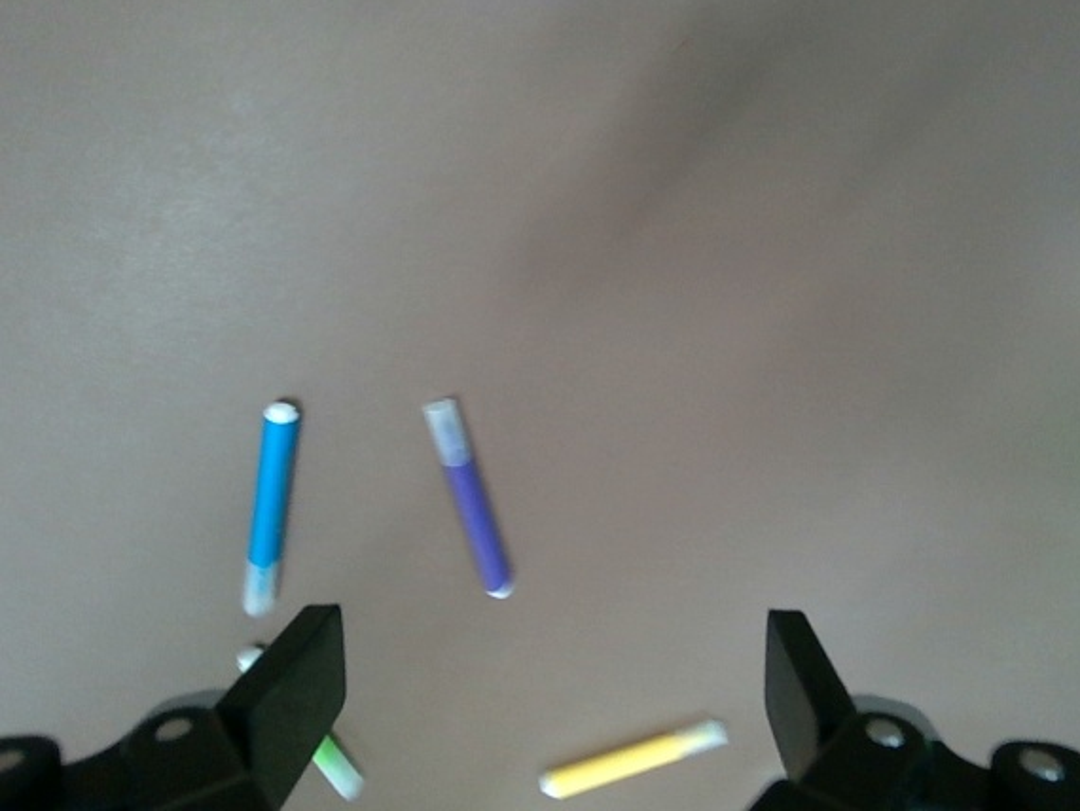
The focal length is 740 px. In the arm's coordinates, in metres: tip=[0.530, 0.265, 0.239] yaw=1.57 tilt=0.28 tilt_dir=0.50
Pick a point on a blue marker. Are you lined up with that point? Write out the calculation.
Blue marker: pixel (271, 501)
Spot straight below the gripper: (521, 309)
Error right in the picture ≈ -0.142 m
Error up in the picture ≈ -0.098 m
Picture right, in the arm's axes = (cos(yaw), sin(yaw)) = (cos(1.57), sin(1.57)) = (0.001, 1.000)
Picture up, in the arm's axes = (-sin(yaw), cos(yaw)) = (-1.000, 0.001)
Move = error right × picture right + error up × picture up = -0.142 × (0.001, 1.000) + (-0.098) × (-1.000, 0.001) = (0.098, -0.142) m
Goal = tip + move = (0.530, 0.265) + (0.098, -0.142) = (0.628, 0.123) m
Distance to move = √(0.098² + (-0.142)²) = 0.173 m
Lined up (within 0.02 m)? 0.173 ≥ 0.02, so no
